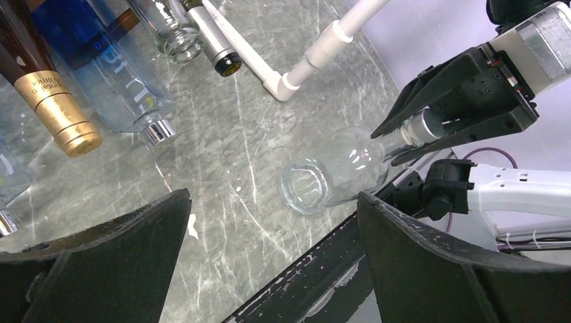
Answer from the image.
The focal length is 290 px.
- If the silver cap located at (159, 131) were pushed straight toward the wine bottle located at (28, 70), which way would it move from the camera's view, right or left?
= left
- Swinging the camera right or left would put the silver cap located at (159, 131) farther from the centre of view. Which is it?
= right
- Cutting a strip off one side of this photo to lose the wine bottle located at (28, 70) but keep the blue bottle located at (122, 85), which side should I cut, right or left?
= left
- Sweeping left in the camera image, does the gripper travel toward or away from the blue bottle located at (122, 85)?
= toward
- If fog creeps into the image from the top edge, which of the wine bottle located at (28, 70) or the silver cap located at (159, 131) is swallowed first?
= the wine bottle
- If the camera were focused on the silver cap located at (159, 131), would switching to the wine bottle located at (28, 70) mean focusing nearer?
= yes
